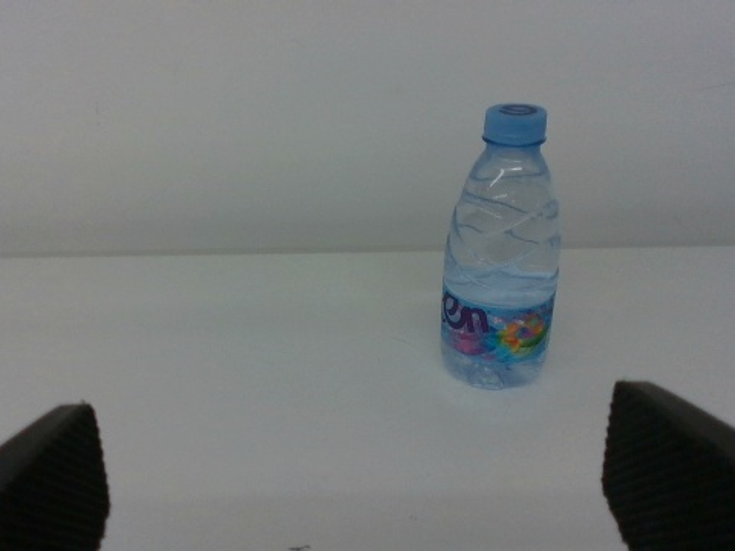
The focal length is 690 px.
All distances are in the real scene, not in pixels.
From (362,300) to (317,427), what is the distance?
0.504ft

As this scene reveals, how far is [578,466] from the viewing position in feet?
1.24

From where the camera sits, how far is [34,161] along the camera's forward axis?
1.974 feet

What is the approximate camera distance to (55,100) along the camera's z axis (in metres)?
0.58

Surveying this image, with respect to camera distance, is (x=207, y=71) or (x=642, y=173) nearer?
(x=207, y=71)

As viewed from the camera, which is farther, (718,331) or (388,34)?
(388,34)

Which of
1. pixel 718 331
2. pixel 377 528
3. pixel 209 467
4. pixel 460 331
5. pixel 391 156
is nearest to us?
pixel 377 528

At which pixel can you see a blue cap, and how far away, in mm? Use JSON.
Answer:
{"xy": [516, 121], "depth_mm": 362}

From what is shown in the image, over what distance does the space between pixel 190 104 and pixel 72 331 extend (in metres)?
0.23

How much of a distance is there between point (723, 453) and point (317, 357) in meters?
0.38

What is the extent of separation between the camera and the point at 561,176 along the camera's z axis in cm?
65.0

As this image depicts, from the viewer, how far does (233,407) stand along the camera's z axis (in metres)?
0.41

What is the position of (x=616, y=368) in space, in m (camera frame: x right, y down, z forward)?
(0.159, 0.060, 0.458)

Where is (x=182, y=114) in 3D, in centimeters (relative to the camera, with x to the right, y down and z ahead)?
(-16.1, -14.1, 59.7)

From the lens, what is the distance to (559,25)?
0.59 meters

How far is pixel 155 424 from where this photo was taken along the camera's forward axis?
40.0 cm

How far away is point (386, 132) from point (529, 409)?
300 millimetres

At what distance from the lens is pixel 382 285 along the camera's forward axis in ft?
1.83
